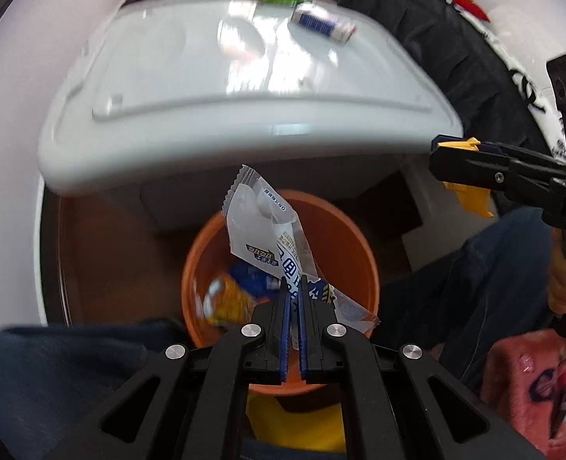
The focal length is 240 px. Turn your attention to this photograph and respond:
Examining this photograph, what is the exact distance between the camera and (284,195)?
0.958 ft

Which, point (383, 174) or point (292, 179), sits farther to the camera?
point (383, 174)

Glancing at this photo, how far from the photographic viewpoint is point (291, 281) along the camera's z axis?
4.55 inches

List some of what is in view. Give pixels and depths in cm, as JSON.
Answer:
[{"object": "orange bin", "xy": [332, 223], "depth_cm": 31.6}, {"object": "grey box lid", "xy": [254, 121], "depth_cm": 21.9}]

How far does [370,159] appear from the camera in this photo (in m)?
0.378

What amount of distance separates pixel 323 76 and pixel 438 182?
406 mm

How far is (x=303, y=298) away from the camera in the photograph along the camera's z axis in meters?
0.101

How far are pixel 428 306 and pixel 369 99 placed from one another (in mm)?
343

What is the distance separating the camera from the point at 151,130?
0.190 metres

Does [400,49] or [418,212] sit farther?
[418,212]

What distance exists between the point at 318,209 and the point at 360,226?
0.358 meters

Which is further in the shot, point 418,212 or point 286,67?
point 418,212

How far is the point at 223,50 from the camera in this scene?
0.252 meters

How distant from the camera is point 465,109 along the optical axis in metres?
0.337

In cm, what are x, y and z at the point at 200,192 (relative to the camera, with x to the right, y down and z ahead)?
(-12.3, -5.6, 33.9)

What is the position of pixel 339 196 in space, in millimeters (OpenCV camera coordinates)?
(144, -85, 595)

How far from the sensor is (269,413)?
0.333 meters

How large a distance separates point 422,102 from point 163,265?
0.628 m
